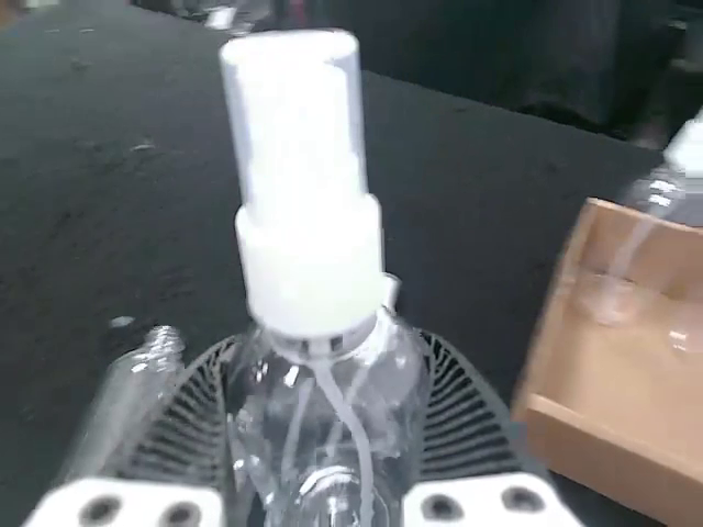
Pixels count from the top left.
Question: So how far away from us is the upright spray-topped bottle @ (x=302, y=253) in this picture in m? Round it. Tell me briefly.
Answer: Around 0.08 m.

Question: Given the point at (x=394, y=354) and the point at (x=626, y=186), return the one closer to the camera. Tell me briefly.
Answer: It looks like the point at (x=394, y=354) is nearer.

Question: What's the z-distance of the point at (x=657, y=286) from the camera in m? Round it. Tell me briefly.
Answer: Looks like 0.30 m.

